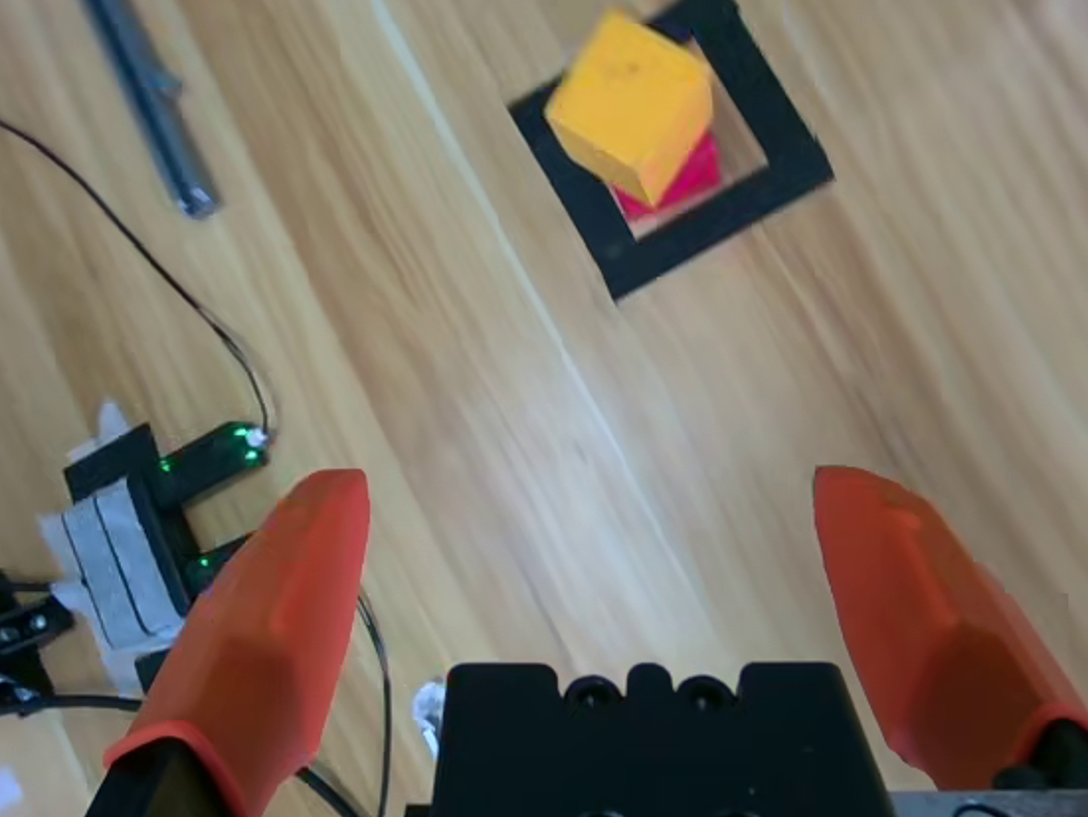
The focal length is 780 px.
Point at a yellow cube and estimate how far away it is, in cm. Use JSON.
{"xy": [632, 99], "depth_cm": 25.0}
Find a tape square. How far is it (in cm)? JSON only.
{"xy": [760, 109], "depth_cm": 31.9}
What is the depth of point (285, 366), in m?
0.364
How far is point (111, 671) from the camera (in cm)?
38.0
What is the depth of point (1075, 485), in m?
0.292
